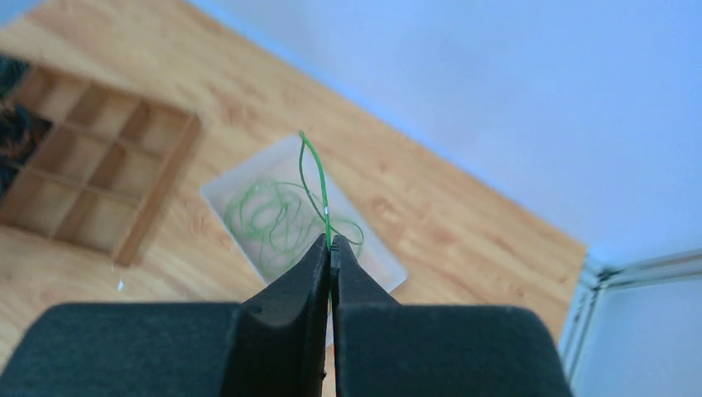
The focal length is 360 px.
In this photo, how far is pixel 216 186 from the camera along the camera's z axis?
575 millimetres

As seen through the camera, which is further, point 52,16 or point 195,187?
point 52,16

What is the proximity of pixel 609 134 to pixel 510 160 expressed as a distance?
0.495 feet

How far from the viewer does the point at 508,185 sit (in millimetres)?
639

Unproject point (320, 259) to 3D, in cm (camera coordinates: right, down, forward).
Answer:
(-0.8, 2.0, 11.2)

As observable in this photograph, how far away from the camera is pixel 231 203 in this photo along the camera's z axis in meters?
0.577

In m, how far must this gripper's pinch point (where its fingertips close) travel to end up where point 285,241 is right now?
0.432

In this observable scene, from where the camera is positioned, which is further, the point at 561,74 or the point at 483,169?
the point at 483,169

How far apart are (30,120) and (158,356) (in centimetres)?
65.3

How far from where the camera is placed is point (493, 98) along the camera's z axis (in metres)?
0.516

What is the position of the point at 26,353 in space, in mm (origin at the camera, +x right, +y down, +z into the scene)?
(-28, 14, 31)

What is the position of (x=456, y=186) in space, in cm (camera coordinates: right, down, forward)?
(20.0, -1.8, 65.4)

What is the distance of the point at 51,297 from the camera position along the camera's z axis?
0.490 m

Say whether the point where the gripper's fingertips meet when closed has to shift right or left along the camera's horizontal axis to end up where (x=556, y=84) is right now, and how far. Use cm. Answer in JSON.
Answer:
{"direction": "right", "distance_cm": 27.0}

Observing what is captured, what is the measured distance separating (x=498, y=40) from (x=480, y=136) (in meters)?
0.176

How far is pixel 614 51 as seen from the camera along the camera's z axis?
38.3cm

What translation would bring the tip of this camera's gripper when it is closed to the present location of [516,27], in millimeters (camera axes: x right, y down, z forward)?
(207, -220, 271)

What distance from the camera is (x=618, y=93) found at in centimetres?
41.4

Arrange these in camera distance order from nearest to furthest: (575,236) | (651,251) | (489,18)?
1. (489,18)
2. (651,251)
3. (575,236)

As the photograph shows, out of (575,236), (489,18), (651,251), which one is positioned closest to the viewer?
(489,18)

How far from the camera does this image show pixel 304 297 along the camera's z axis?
8.2cm

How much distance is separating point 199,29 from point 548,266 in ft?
2.597

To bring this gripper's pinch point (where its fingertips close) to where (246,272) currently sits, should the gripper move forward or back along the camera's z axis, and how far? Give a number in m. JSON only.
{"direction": "forward", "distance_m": 0.394}

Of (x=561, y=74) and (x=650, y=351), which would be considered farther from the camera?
(x=650, y=351)

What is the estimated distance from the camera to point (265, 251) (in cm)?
55.8

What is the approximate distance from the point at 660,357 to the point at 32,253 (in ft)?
2.984

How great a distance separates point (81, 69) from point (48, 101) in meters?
0.083
